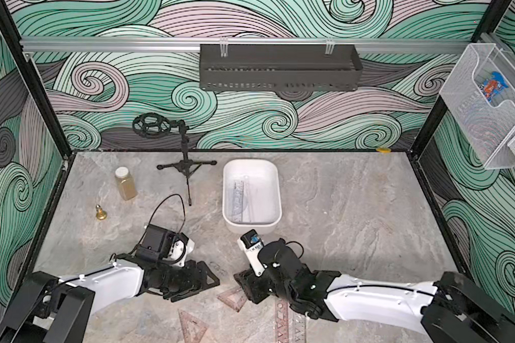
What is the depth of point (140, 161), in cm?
120.7
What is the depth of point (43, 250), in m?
1.003
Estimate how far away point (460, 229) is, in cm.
106.1
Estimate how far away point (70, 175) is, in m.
1.176
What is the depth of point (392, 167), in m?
1.202
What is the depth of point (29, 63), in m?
1.012
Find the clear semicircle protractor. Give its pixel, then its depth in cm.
(239, 198), 110.7 cm
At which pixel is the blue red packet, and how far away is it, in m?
(492, 86), 0.855 m
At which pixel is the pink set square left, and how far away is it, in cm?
(194, 331), 85.6 cm
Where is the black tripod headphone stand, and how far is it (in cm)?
(153, 125), 97.3 cm
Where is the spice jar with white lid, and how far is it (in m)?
(128, 191), 1.087 m
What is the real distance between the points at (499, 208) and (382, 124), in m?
0.423
